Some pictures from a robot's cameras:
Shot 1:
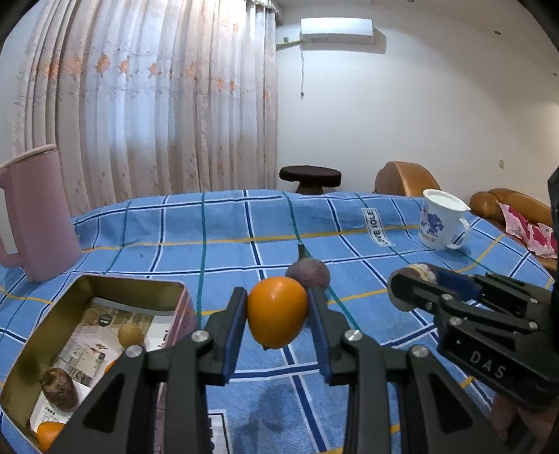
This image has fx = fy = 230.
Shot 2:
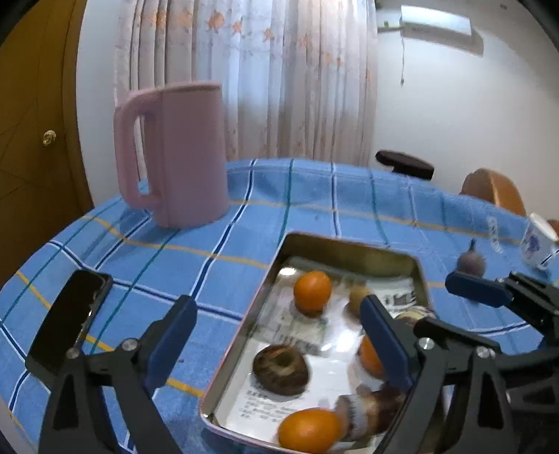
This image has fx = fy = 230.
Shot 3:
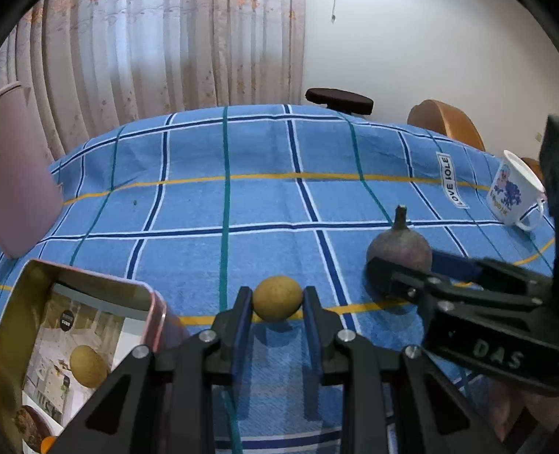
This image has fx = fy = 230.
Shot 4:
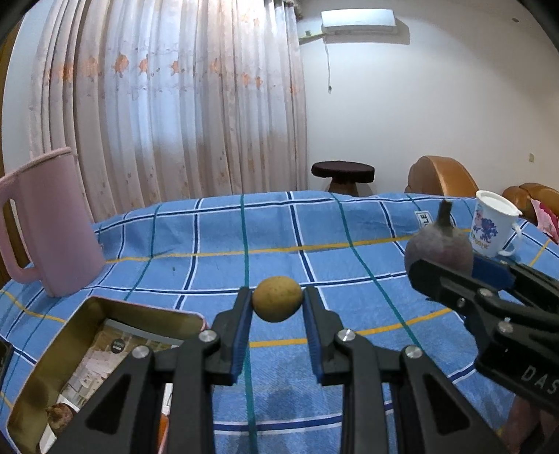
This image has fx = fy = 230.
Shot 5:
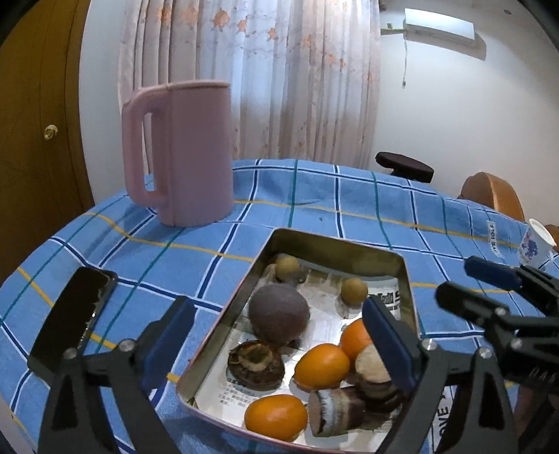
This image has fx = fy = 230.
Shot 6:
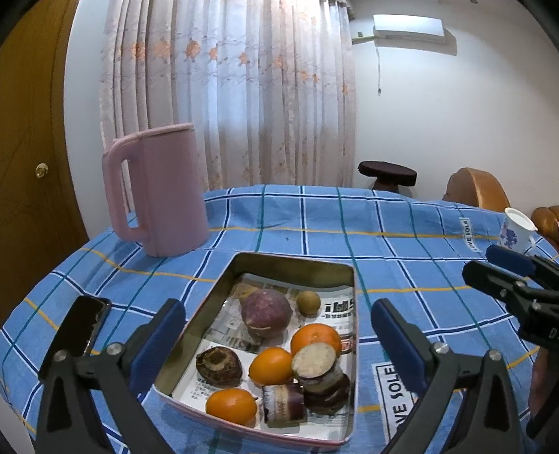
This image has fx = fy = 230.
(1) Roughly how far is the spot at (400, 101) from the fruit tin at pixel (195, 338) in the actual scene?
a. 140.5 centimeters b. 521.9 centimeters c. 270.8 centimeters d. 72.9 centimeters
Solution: c
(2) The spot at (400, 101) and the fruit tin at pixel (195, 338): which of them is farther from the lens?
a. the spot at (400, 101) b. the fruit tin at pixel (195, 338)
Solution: a
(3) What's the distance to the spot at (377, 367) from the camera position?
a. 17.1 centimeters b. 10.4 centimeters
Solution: a
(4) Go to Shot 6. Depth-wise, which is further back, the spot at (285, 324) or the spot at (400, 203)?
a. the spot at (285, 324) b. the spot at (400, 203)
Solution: b
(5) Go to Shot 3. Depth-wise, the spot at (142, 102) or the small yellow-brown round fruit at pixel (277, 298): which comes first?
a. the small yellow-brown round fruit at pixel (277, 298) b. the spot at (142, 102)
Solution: a
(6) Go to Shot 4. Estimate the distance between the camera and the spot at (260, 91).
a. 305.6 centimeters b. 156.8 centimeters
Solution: b
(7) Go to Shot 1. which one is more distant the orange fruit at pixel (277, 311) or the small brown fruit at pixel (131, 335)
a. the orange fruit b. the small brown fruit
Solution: b
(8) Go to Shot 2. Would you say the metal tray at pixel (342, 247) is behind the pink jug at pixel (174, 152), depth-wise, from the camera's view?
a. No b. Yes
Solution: a
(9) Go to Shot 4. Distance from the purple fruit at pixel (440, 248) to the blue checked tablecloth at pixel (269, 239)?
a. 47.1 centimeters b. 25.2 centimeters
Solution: b
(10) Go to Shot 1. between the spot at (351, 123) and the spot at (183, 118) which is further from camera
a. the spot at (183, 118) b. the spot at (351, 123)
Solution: b
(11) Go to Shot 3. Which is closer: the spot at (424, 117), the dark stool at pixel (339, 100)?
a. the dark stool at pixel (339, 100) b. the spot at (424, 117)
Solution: b
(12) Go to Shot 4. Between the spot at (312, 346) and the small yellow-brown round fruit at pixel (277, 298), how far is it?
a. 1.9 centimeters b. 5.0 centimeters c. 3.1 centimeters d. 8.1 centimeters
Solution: c
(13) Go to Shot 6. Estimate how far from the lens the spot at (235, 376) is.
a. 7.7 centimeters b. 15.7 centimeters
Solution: b
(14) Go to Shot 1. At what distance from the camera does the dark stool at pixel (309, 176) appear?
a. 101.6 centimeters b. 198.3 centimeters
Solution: b
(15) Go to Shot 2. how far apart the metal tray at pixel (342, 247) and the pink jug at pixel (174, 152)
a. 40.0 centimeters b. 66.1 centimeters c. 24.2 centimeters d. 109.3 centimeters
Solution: c
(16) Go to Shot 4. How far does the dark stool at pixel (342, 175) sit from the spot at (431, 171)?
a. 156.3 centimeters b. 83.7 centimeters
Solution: b
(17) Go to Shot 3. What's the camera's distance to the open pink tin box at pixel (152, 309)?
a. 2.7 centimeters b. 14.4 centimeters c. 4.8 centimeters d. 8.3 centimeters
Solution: d
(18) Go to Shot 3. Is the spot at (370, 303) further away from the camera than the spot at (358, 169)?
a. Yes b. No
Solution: b
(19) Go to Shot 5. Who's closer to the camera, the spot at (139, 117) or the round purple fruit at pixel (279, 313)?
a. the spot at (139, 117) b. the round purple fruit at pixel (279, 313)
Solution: b
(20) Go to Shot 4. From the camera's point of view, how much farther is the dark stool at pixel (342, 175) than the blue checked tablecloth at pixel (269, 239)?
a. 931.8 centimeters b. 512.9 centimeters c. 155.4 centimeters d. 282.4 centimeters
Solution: c
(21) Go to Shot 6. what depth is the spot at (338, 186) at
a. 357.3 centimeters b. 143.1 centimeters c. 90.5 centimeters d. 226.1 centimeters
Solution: d
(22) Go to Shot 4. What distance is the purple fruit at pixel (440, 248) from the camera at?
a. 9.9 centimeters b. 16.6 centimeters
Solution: a
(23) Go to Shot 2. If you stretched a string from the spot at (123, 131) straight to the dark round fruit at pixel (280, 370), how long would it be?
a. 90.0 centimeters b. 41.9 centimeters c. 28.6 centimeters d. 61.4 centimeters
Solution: c
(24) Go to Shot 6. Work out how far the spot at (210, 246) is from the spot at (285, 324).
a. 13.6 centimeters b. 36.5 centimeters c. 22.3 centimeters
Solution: c
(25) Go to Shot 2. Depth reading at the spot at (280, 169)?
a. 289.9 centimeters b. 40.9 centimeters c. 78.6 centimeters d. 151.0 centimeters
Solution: b
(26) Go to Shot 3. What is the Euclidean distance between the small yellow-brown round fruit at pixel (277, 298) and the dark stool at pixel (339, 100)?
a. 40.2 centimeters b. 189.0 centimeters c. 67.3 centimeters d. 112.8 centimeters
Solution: b
